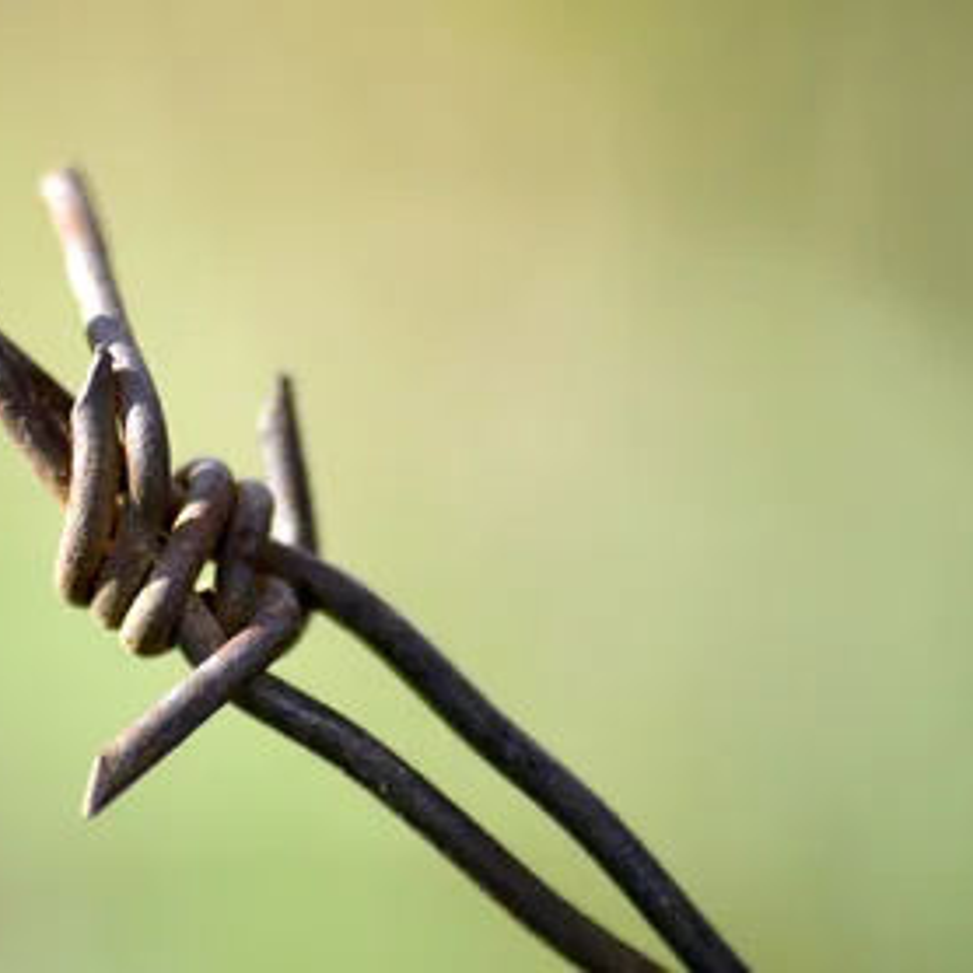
What is the depth value of the twisted wire knot at <173, 558>? 120 mm
